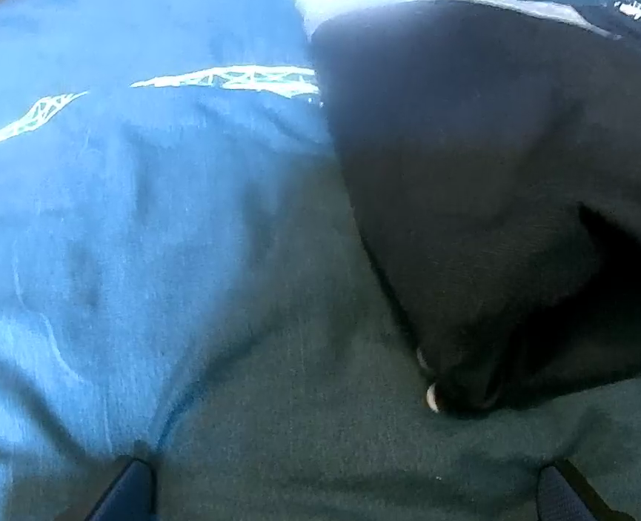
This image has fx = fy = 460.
(1) Which lies at the greater depth: the dark garment @ x=557, y=193 or pixel x=326, y=95?
Solution: Pixel x=326, y=95
(2) Which one is deeper in the image, the blue bedspread @ x=2, y=222 or pixel x=56, y=115?
Solution: Pixel x=56, y=115
(3) Which one is more in the foreground, pixel x=447, y=364 or pixel x=327, y=117?
Solution: Pixel x=447, y=364
(4) Distance of pixel x=464, y=169 from the lens? A rough figure will do.
Solution: 12 cm
(5) How far back from the lens is pixel x=30, y=451? A rough figure will do.
Solution: 10 cm
(6) How far does pixel x=18, y=154 lie from the point of view of this shot? A rough figure will do.
Solution: 18 cm
